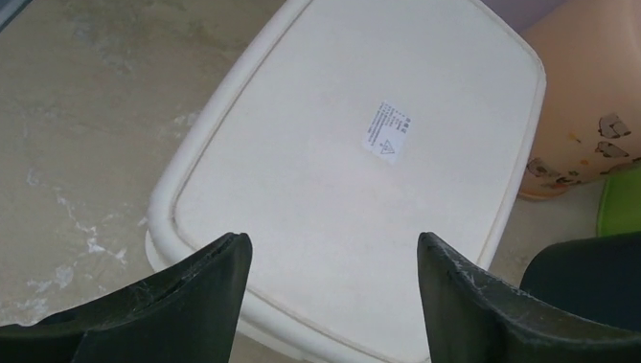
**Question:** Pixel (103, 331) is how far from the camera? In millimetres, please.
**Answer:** 65 mm

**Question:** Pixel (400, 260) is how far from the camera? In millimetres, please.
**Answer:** 293 mm

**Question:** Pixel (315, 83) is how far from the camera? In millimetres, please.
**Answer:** 307 mm

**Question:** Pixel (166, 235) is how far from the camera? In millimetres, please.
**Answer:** 256 mm

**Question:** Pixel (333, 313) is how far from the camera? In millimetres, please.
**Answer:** 272 mm

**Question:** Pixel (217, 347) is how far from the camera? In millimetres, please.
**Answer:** 117 mm

